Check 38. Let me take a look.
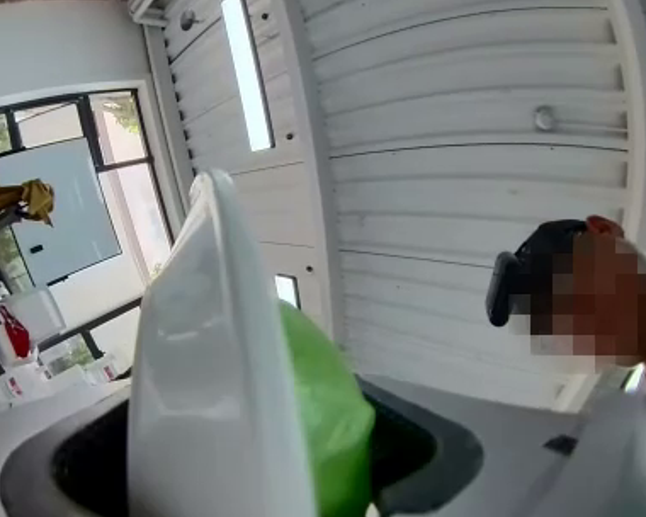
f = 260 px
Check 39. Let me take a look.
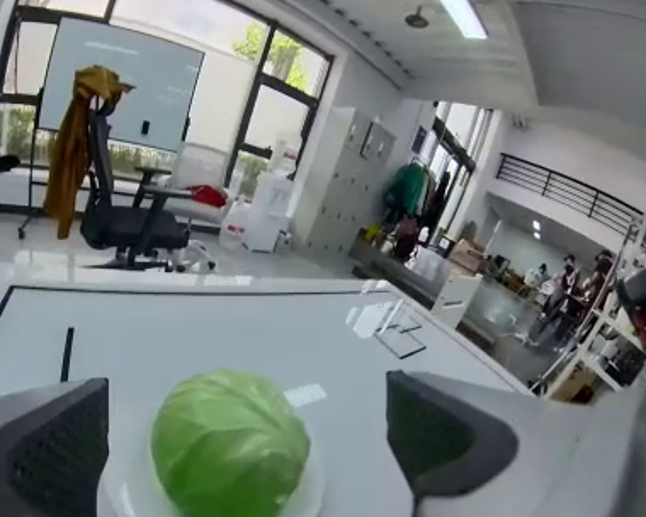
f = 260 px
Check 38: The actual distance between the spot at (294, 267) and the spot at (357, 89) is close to 160 centimeters.
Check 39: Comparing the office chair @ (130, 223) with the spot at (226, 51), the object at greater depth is the spot at (226, 51).
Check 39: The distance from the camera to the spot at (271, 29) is 231 centimeters.
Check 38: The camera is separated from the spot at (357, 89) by 157 centimeters.
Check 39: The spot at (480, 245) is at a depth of 659 centimeters.
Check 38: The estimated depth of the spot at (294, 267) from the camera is 248 centimeters.
